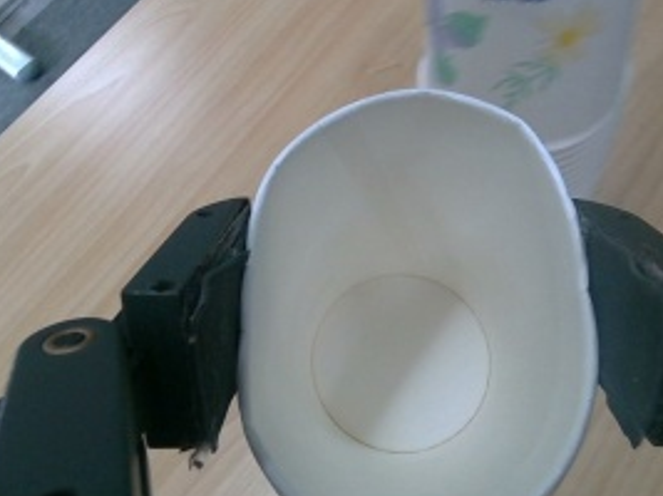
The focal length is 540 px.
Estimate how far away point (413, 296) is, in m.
0.140
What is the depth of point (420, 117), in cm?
10.4
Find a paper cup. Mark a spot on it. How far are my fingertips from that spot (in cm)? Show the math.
Where the fingertips would meet: at (423, 255), depth ≈ 11.2 cm
Paper cup: at (413, 345), depth ≈ 13.6 cm
Forward = object depth - fingertip depth = 13.6 - 11.2 = 2.4 cm
Right of the fingertips ≈ 0.0 cm
Down from the fingertips ≈ 2.3 cm
Straight-line distance = √(forward² + right² + down²) = √(2.4² + 0.0² + 2.3²) = 3.3 cm
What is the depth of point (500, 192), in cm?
11.0
